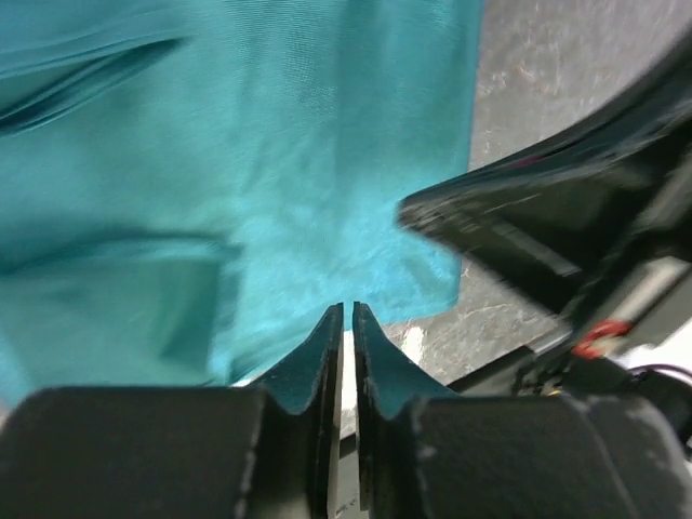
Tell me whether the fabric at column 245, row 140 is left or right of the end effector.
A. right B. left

B

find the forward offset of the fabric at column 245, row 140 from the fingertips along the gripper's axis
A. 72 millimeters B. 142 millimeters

A

